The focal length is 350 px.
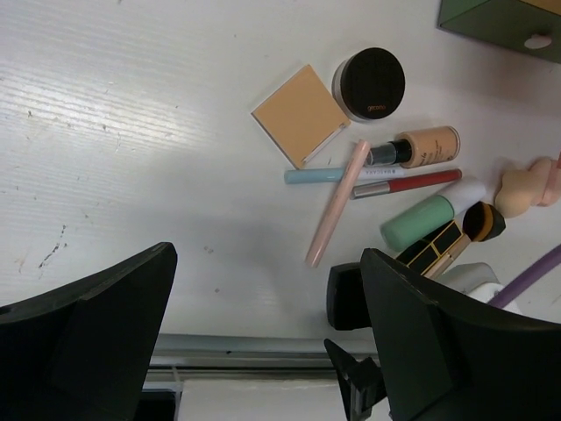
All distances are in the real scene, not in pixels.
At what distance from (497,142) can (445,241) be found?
134 mm

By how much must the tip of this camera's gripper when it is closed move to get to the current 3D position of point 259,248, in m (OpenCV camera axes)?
(-0.014, 0.016, 0.176)

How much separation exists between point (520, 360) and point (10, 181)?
322 mm

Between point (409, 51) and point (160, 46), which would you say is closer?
point (160, 46)

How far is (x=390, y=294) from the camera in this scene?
111 mm

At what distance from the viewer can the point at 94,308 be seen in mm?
87

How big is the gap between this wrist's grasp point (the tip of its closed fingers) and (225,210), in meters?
0.168

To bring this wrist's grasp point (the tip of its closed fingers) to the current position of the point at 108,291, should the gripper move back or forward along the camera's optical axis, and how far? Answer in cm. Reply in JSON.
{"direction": "back", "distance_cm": 5.6}

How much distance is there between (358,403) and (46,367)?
243 millimetres

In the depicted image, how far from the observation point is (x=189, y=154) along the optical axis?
293mm

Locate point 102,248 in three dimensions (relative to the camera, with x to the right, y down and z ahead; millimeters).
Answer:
(-148, 29, 286)

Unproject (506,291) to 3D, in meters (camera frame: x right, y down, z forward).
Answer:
(0.133, 0.046, 0.201)

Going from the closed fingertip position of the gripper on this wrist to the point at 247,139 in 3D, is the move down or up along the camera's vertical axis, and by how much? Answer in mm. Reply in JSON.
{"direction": "up", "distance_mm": 83}

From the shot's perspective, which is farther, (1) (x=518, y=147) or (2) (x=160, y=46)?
(1) (x=518, y=147)

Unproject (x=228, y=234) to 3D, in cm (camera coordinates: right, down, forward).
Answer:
(-4.8, 1.9, 31.5)

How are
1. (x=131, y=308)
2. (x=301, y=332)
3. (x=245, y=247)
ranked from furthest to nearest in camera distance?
(x=301, y=332)
(x=245, y=247)
(x=131, y=308)

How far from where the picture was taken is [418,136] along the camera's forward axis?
1.068ft

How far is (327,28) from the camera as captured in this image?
0.310m

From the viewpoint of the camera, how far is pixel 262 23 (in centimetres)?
29.3

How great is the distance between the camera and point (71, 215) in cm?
27.5

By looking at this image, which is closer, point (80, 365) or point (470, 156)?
point (80, 365)

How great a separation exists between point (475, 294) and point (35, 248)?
0.319 m

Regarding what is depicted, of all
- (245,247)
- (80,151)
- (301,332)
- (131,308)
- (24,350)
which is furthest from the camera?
(301,332)

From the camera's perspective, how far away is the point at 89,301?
0.278ft

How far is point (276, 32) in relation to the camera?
0.978 ft

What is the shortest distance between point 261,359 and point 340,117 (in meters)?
0.254

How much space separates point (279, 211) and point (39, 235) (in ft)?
0.651
